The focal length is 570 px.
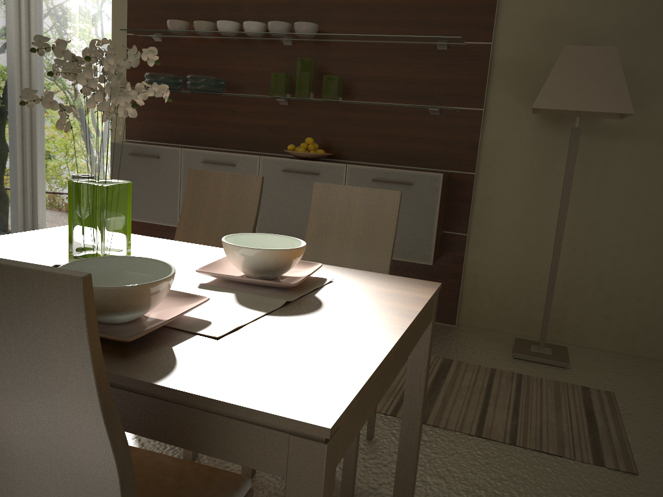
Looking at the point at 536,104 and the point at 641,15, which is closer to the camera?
the point at 536,104

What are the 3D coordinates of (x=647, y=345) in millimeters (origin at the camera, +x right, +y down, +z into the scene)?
(1971, 607, 3577)

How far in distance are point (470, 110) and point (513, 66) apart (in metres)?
0.36

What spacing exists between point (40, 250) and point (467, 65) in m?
2.84

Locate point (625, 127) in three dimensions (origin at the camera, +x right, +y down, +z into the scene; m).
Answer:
(1.76, -0.73, 3.44)

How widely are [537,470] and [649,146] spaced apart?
7.14ft

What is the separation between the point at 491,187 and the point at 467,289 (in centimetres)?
71

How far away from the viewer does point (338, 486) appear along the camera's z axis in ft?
6.60

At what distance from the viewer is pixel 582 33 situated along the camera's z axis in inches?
135

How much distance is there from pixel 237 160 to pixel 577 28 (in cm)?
229

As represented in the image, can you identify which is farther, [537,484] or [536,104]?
[536,104]

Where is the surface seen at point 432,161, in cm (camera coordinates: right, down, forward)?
(67, -58, 381)

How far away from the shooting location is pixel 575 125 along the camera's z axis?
3238 mm

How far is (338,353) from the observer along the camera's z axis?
111 cm

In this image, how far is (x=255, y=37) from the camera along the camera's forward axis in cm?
401

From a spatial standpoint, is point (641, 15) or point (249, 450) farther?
point (641, 15)

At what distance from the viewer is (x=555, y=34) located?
3487 millimetres

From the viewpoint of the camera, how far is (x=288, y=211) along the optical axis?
384 centimetres

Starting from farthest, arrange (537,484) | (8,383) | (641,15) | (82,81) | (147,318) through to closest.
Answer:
1. (641,15)
2. (537,484)
3. (82,81)
4. (147,318)
5. (8,383)

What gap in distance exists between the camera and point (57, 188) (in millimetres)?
5119

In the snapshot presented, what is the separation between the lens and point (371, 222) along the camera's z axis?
222cm

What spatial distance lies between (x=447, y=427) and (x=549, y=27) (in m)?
2.48

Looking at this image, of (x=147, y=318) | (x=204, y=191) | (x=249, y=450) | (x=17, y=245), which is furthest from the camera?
(x=204, y=191)
